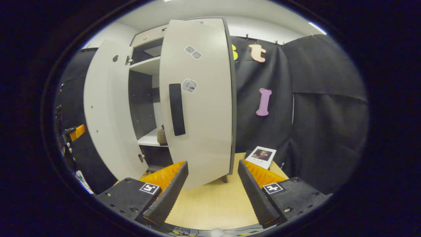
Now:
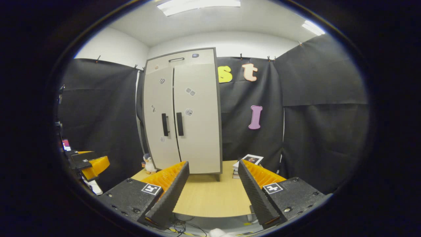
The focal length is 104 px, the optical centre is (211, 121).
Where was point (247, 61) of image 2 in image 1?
[254, 42]
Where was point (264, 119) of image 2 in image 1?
[273, 105]
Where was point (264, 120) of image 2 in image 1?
[272, 106]
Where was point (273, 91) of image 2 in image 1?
[282, 75]
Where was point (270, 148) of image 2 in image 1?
[277, 139]
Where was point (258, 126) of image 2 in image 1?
[266, 113]
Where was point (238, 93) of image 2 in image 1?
[244, 73]
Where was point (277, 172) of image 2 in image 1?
[281, 167]
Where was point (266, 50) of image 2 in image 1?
[273, 36]
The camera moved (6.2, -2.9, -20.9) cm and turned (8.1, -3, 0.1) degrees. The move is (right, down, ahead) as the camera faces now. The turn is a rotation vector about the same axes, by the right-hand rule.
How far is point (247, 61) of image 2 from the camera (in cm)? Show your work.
In image 1: (254, 42)
Lens distortion: too large to triangulate
Depth ≈ 112.7 cm
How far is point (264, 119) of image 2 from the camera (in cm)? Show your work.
In image 1: (273, 105)
Lens distortion: too large to triangulate
Depth ≈ 113.5 cm
